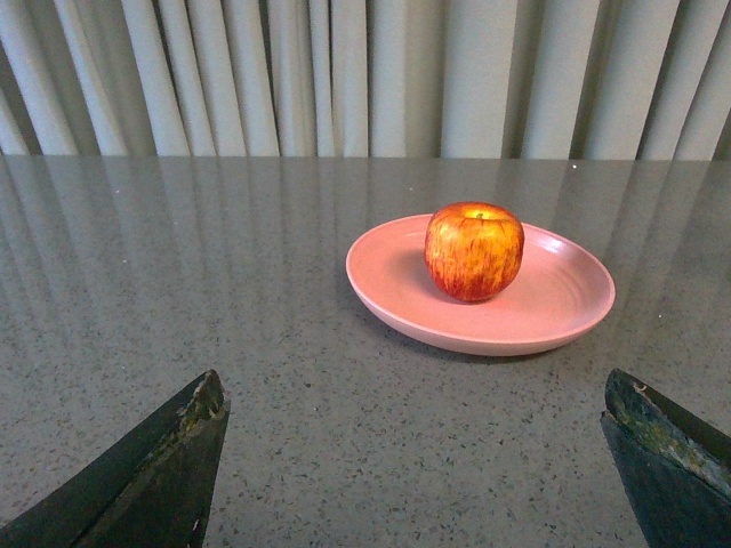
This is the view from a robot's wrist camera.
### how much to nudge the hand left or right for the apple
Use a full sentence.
Relative to the jaws, the side-to-side position of the apple is 65 mm right.

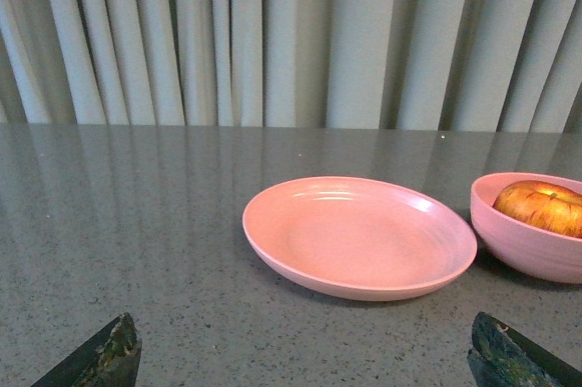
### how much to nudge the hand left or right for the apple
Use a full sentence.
Relative to the jaws, the side-to-side position of the apple is 208 mm right.

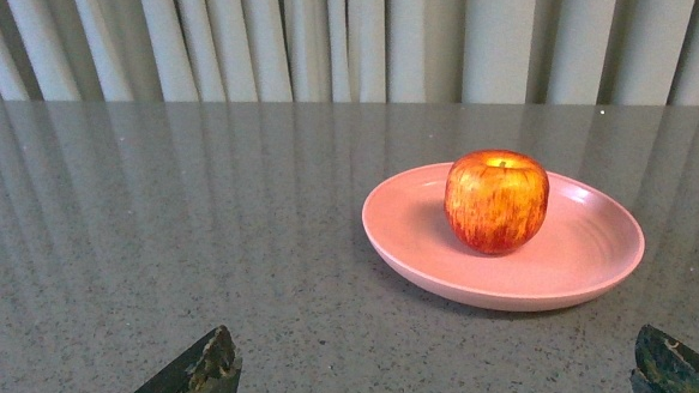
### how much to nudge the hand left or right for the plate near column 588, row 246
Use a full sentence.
Relative to the jaws, the side-to-side position of the plate is 140 mm right.

